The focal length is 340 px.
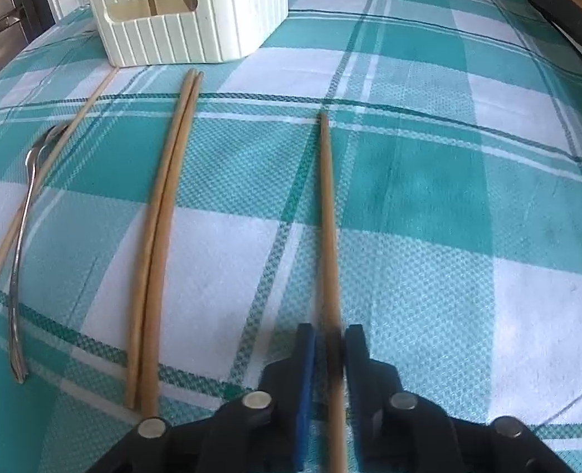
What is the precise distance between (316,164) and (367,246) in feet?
0.179

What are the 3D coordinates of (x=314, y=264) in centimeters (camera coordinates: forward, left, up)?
(14.4, -1.0, -1.2)

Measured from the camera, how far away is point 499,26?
0.952 feet

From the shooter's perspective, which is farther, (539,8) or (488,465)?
(539,8)

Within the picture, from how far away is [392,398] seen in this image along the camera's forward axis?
0.233ft

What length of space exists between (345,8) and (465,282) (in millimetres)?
314

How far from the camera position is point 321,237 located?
5.94 inches

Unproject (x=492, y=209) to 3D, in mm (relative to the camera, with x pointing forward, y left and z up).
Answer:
(151, -101, 14)

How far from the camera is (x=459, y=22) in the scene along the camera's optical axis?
0.941ft

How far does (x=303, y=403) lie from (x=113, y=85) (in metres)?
0.293

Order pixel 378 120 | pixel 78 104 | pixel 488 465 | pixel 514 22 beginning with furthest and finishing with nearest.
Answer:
pixel 514 22 > pixel 78 104 > pixel 378 120 > pixel 488 465

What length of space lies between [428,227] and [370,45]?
0.184 meters

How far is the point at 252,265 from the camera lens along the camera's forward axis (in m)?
0.146

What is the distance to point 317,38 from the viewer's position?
0.854 feet

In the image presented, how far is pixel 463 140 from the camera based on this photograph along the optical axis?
179 mm

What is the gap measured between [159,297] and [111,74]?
0.241m

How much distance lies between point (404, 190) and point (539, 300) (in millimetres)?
86

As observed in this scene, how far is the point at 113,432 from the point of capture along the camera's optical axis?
109 millimetres

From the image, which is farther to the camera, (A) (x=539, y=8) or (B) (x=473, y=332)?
(A) (x=539, y=8)

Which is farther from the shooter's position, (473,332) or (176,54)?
(176,54)

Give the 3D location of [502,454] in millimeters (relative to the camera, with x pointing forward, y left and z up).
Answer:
(49, -42, -45)

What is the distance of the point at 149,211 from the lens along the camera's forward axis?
0.546 ft

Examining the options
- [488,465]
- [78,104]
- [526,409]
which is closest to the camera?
[488,465]
